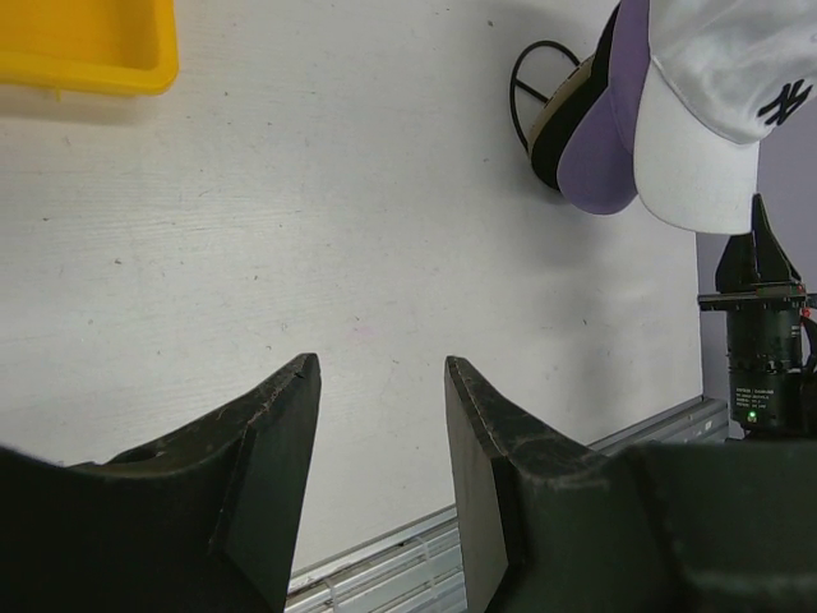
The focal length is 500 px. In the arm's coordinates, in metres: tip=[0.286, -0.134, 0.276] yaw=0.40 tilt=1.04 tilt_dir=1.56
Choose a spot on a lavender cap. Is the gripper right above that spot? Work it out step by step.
Lavender cap: at (599, 158)
Spot straight below the gripper: (190, 342)
Offset right in the picture ≈ 0.337 m
Offset up in the picture ≈ 0.170 m
Picture right, in the arm's axes = (cos(yaw), sin(yaw)) = (cos(0.40), sin(0.40)) = (0.921, 0.389)
Picture up, in the arm's axes = (-sin(yaw), cos(yaw)) = (-0.389, 0.921)
Move = offset right × picture right + offset up × picture up = 0.337 × (0.921, 0.389) + 0.170 × (-0.389, 0.921) = (0.244, 0.288) m
New position = tip + move = (0.286, -0.134) + (0.244, 0.288) = (0.530, 0.154) m
Length of the move = √(0.244² + 0.288²) = 0.377 m
Lined up (within 0.02 m)? 0.377 ≥ 0.02, so no
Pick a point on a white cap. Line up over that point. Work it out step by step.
White cap: at (715, 104)
Spot straight below the gripper: (190, 342)
Offset right in the picture ≈ 0.326 m
Offset up in the picture ≈ 0.181 m
Picture right, in the arm's axes = (cos(yaw), sin(yaw)) = (cos(0.40), sin(0.40)) = (0.921, 0.389)
Picture up, in the arm's axes = (-sin(yaw), cos(yaw)) = (-0.389, 0.921)
Move = offset right × picture right + offset up × picture up = 0.326 × (0.921, 0.389) + 0.181 × (-0.389, 0.921) = (0.230, 0.294) m
New position = tip + move = (0.286, -0.134) + (0.230, 0.294) = (0.516, 0.160) m
Length of the move = √(0.230² + 0.294²) = 0.373 m
Already lined up (within 0.02 m)? 0.373 ≥ 0.02, so no
